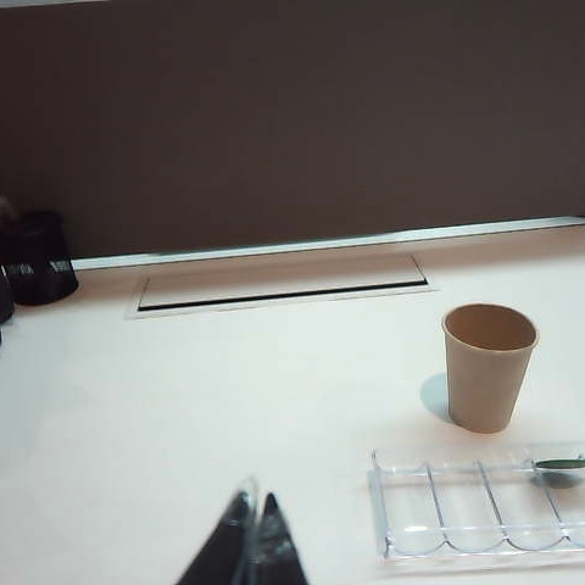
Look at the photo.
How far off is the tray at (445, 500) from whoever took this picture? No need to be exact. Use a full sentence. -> Measured from the camera, the tray is 0.42 m away.
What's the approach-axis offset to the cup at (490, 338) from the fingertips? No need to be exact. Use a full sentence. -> Ignoring sideways offset, the cup at (490, 338) is ahead of the fingertips along the gripper's axis by 0.35 m.
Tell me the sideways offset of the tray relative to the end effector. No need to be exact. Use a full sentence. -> To line the gripper up with the tray, it needs to move 0.11 m to the right.
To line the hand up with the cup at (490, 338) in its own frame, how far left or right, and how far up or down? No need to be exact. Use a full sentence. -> In gripper coordinates, pointing the fingers straight at the cup at (490, 338) calls for a shift of 0.17 m to the right and 0.20 m down.
